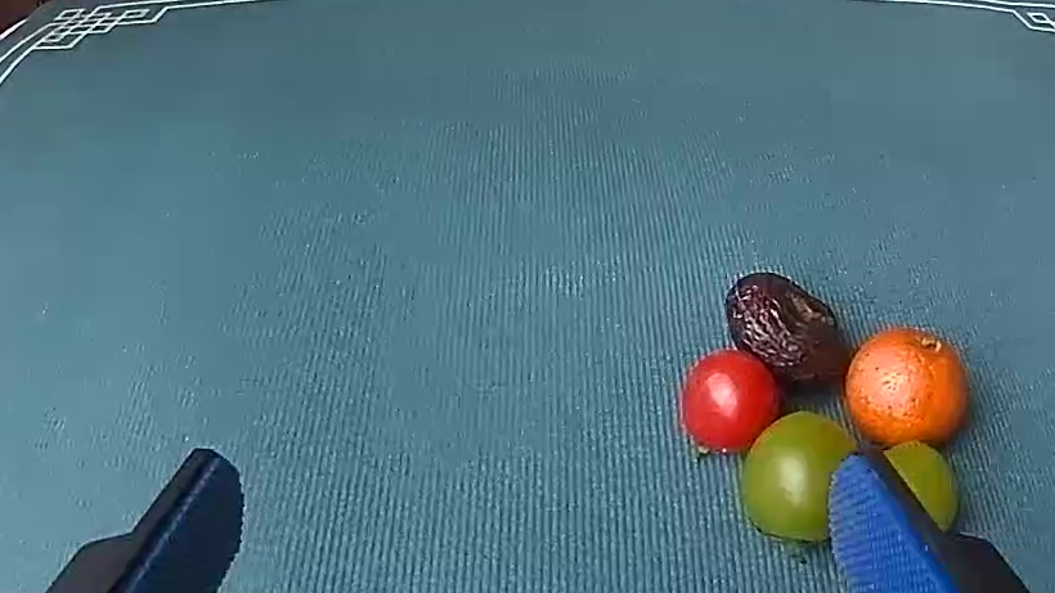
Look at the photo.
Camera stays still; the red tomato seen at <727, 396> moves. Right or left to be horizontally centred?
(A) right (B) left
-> (B) left
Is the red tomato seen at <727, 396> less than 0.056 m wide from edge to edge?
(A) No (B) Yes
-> (B) Yes
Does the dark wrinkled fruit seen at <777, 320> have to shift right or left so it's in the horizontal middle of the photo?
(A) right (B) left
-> (B) left
